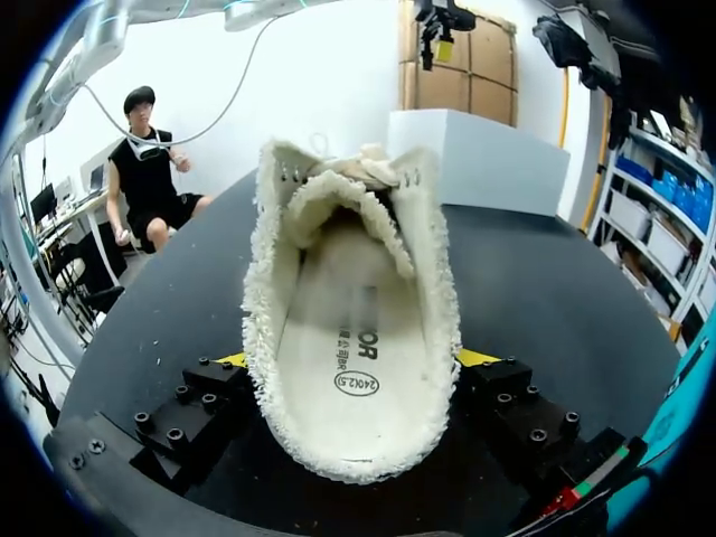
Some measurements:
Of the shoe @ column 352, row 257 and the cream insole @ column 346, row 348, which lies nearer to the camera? Closer: the cream insole
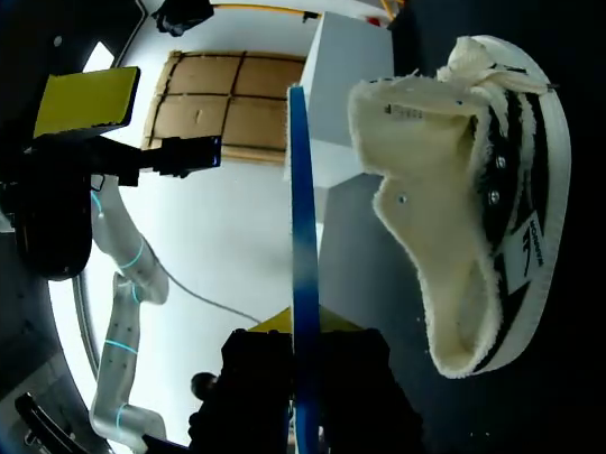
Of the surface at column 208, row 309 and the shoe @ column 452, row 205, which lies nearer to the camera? Closer: the shoe @ column 452, row 205
